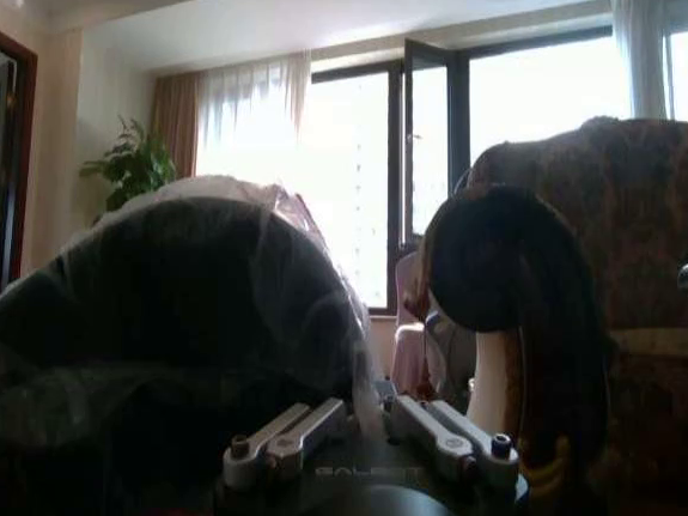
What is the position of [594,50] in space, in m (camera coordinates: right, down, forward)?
(2.110, -1.311, 3.336)

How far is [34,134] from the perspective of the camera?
10.443ft

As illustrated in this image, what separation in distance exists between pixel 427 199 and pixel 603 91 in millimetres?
1574

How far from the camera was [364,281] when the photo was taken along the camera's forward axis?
3.529m

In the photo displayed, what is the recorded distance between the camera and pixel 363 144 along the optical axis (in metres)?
3.736

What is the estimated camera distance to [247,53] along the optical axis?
3677mm

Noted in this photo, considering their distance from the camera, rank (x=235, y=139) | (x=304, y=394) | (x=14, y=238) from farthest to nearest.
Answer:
(x=235, y=139), (x=14, y=238), (x=304, y=394)

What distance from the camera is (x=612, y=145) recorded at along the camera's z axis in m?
1.259

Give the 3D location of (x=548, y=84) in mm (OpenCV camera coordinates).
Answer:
(1768, -1126, 3410)

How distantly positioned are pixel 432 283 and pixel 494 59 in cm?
333.4

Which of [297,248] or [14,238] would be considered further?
[14,238]

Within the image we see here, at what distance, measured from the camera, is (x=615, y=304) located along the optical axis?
1117 millimetres

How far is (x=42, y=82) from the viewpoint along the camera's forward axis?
322.4 cm

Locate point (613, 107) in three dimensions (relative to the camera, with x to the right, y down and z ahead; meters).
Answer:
(2.180, -0.916, 3.198)

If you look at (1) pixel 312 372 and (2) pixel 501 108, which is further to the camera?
(2) pixel 501 108

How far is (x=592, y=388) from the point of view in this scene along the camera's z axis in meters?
0.667

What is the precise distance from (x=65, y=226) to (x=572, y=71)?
4304 millimetres

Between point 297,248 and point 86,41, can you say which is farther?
point 86,41

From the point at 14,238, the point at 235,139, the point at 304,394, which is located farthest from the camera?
the point at 235,139

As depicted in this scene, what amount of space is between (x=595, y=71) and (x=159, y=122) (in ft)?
13.330

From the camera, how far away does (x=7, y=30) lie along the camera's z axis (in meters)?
3.026

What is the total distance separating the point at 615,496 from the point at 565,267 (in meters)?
0.289

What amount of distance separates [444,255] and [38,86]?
3.865 metres
